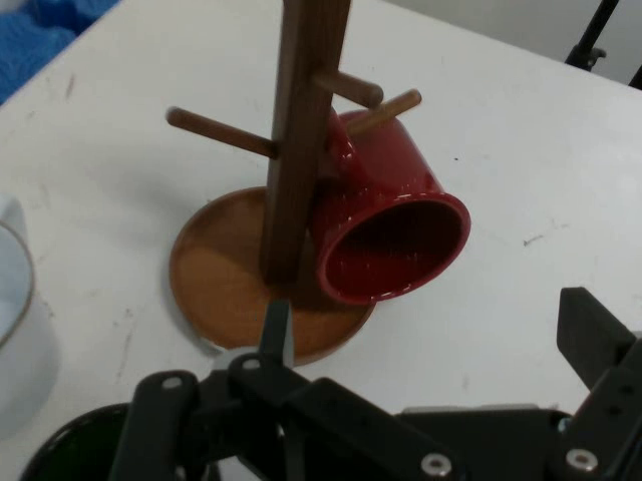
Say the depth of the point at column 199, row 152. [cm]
50.5 cm

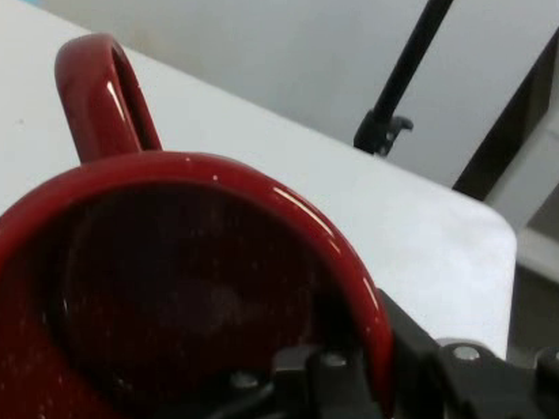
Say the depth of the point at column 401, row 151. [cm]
108.2 cm

